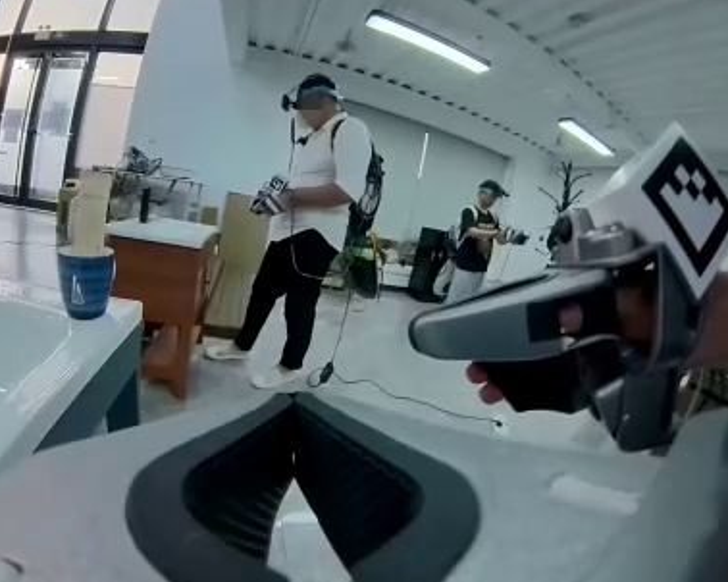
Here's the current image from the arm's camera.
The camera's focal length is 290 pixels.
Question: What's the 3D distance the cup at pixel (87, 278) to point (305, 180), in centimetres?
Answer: about 111.4 centimetres

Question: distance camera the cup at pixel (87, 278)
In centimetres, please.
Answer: about 27.0 centimetres

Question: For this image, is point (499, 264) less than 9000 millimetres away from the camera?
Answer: yes

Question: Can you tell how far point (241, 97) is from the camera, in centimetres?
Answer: about 284.5 centimetres

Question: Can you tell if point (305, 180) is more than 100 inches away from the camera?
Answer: no

